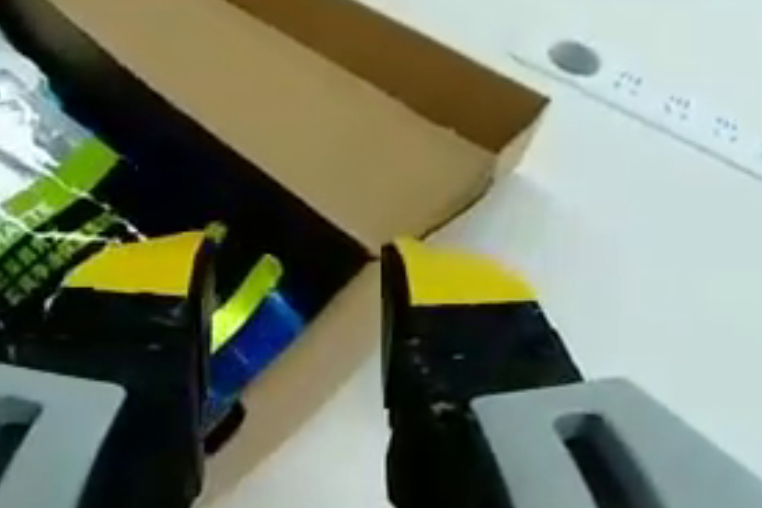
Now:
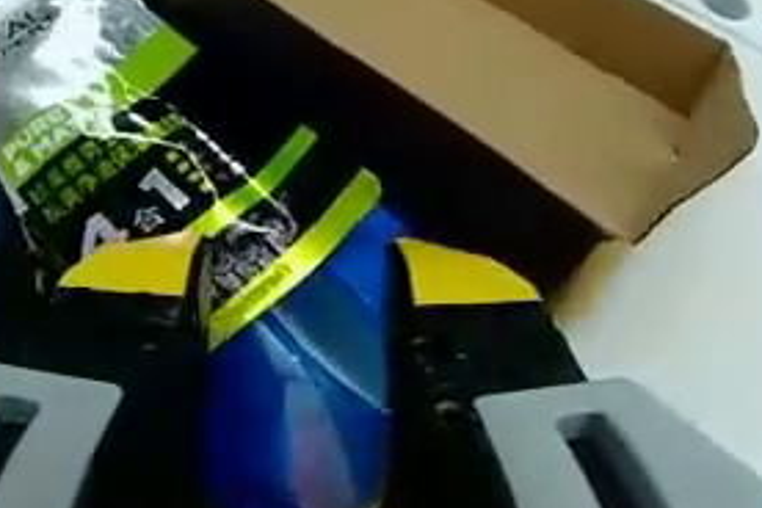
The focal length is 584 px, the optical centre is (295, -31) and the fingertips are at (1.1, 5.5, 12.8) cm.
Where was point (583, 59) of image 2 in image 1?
[422, 116]
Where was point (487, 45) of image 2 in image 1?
[325, 106]
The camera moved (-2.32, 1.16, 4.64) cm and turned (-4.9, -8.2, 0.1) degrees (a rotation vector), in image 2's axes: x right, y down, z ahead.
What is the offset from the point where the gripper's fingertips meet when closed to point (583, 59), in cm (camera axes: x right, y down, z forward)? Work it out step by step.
Same point in image 1: (422, 116)
Lens distortion: too large to triangulate
Depth by eye ≈ 25.4 cm
Right of the camera ≈ 13.9 cm
Down from the camera ≈ 4.3 cm
From the fingertips = (right, down, depth) - fingertips = (13.9, 4.3, 25.4) - (1.1, 5.5, 12.8) = (12.8, -1.2, 12.6) cm
If I closed now, would that point be between the fingertips? no
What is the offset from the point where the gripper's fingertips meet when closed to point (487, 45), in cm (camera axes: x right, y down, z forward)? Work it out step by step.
Same point in image 1: (325, 106)
Lens distortion: too large to triangulate
Depth by eye ≈ 21.9 cm
Right of the camera ≈ 7.5 cm
Down from the camera ≈ 3.0 cm
From the fingertips = (right, down, depth) - fingertips = (7.5, 3.0, 21.9) - (1.1, 5.5, 12.8) = (6.4, -2.5, 9.1) cm
If I closed now, would that point be between the fingertips? no
